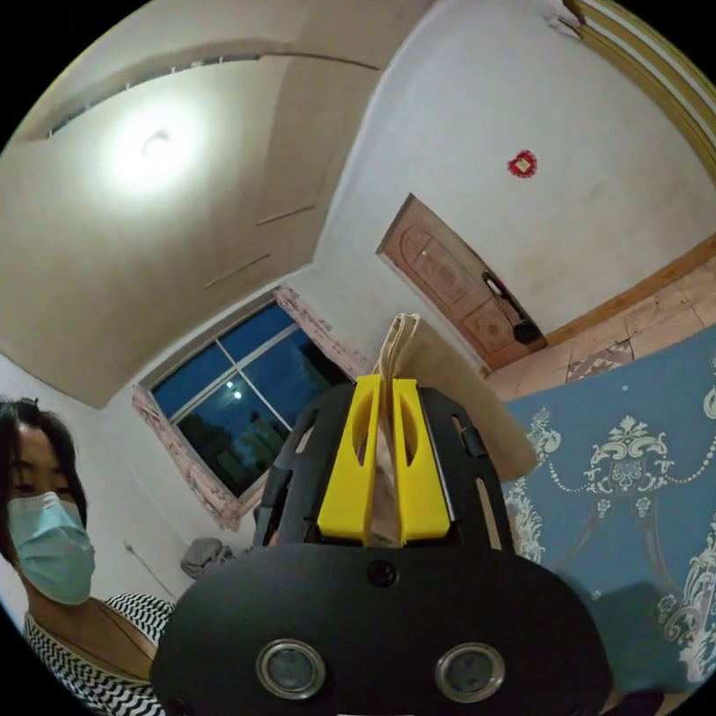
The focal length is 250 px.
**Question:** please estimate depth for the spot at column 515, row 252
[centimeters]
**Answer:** The spot at column 515, row 252 sits about 227 cm away.

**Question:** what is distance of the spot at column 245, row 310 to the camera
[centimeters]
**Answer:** About 395 cm.

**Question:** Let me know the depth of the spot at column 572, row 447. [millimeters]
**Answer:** 684 mm or so.

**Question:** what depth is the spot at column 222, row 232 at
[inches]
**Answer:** I'd say 103 in.

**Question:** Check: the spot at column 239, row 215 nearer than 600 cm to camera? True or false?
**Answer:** True

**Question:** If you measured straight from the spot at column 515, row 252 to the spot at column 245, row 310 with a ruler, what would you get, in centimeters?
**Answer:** The distance is about 394 cm.

